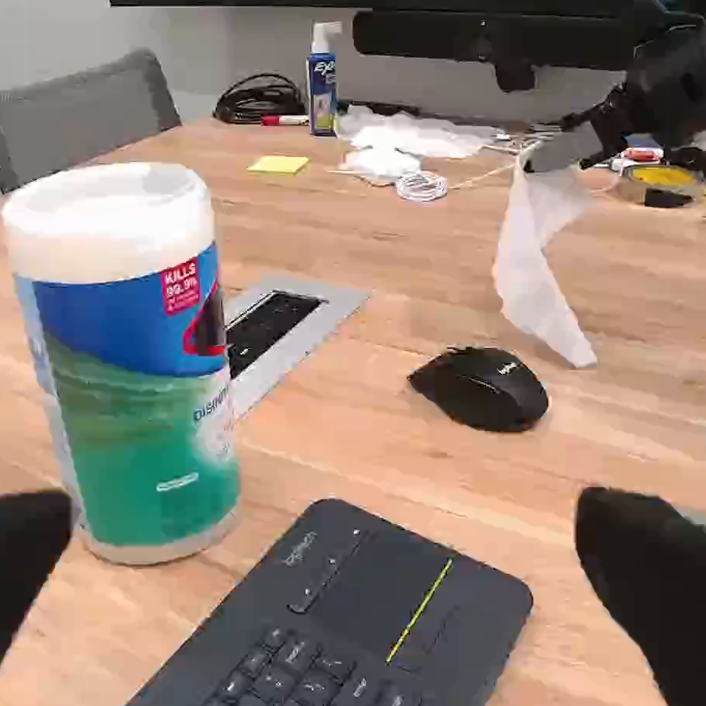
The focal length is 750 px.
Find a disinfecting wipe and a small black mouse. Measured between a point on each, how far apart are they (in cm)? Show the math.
Disinfecting wipe: pixel (110, 244), depth ≈ 34.6 cm
Small black mouse: pixel (484, 389), depth ≈ 53.3 cm
Gap in the image plane ≈ 22.9 cm
Depth gap = 53.3 − 34.6 = 18.7 cm
Straight-line distance = √(gap in the image plane² + depth gap²) = √(22.9² + 18.7²) = 29.6 cm
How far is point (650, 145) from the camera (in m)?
1.145
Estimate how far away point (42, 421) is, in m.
0.571
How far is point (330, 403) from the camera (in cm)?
58.1
